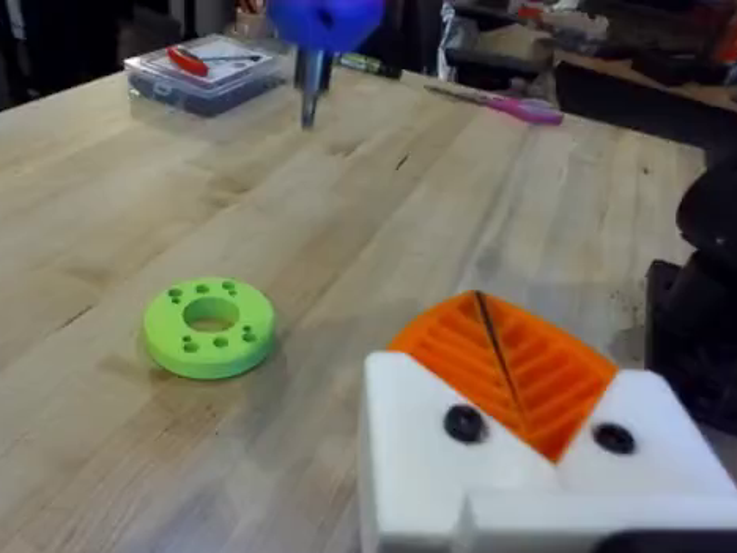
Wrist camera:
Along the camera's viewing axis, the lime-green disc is 41 cm out.
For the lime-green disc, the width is 8 cm.
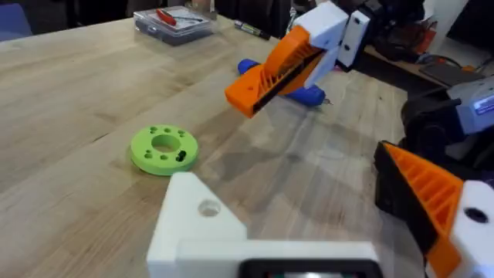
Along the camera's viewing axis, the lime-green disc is 40 cm out.
